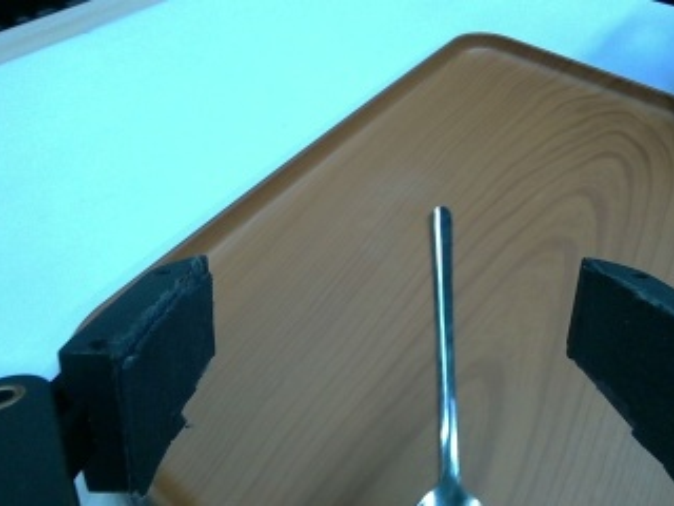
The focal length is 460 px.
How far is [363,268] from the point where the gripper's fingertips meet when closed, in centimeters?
11.0

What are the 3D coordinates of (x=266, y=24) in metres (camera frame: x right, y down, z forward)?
(-0.059, -0.194, 0.388)

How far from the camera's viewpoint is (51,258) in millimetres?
228

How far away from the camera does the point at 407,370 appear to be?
0.624ft

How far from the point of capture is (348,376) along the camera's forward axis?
0.19 metres

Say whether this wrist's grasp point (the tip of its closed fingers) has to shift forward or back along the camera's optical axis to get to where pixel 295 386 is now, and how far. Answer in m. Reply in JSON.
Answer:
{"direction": "forward", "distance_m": 0.072}

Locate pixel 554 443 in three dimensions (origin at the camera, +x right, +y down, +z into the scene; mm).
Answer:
(84, 73, 172)

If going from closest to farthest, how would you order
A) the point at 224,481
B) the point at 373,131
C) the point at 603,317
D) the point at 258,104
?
1. the point at 603,317
2. the point at 224,481
3. the point at 373,131
4. the point at 258,104

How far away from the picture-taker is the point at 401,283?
21.8 centimetres

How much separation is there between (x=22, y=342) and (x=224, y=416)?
3.83 inches

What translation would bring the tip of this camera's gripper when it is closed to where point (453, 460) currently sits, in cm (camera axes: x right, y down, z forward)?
(3.0, 6.9, 5.4)

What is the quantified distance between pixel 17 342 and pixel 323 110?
218 millimetres

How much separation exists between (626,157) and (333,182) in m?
0.19

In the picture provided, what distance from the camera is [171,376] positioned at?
0.08 m

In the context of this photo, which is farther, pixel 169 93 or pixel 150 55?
pixel 150 55

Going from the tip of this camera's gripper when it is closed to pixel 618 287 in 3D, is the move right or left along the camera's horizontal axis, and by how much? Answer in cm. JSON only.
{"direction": "right", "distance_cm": 3.9}

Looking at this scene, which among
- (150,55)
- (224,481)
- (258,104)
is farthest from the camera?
(150,55)

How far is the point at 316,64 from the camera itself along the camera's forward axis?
0.35 meters

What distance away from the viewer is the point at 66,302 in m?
0.21

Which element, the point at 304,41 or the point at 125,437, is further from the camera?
the point at 304,41

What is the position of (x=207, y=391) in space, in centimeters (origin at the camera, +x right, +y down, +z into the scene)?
(-5.1, 5.5, 18.3)

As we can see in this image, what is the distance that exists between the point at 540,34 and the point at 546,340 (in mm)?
314

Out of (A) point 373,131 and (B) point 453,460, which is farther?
(A) point 373,131

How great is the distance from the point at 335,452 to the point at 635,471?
11.2 centimetres

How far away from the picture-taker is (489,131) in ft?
0.97

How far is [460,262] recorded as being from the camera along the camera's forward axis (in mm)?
227

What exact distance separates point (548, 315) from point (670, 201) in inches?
4.89
